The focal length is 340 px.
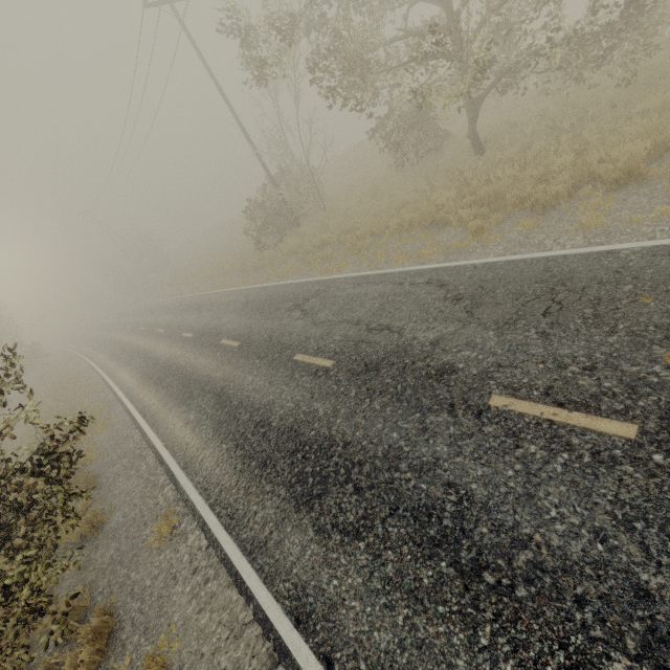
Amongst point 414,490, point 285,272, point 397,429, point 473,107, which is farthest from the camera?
point 285,272

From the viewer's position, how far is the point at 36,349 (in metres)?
31.7

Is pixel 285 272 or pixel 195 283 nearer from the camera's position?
pixel 285 272

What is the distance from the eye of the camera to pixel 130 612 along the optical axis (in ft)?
18.0

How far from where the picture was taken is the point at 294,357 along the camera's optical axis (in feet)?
27.5

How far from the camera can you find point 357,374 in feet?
21.5

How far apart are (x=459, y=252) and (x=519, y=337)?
4068 millimetres

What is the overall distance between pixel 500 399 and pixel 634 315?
2.06 meters

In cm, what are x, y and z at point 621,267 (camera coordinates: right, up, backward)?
(444, 105, -520)

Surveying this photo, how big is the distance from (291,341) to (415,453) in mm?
5333

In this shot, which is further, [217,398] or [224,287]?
[224,287]

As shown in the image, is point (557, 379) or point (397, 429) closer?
point (557, 379)

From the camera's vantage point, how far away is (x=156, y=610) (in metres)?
5.23

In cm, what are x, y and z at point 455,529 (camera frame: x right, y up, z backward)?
(131, -211, -364)

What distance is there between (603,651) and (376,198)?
16.6m

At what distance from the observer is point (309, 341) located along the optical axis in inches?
340

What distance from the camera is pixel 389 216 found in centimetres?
1326

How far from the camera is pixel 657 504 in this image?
2.93 meters

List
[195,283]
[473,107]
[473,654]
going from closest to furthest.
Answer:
[473,654]
[473,107]
[195,283]

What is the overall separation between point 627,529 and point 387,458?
257 cm
